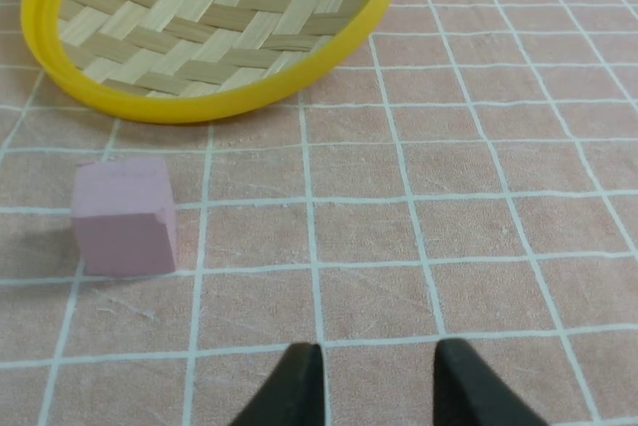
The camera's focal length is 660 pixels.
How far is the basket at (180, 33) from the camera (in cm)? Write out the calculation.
Physical size ≈ 19.4 cm
Edges: (25, 34), (367, 34)
Apparent size = 367 - 25 = 342 px
Distance = focal length * physical size / apparent size = 660 * 19.4 / 342 = 37.4 cm
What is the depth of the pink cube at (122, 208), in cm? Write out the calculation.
Physical size ≈ 4.7 cm
Edges: (120, 160), (127, 276)
Apparent size = sqrt((127 - 120)^2 + (276 - 160)^2) = 116 px
Distance = focal length * physical size / apparent size = 660 * 4.7 / 116 = 26.7 cm
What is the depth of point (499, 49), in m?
0.41
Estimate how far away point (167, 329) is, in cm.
25.2
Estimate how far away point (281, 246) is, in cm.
28.5
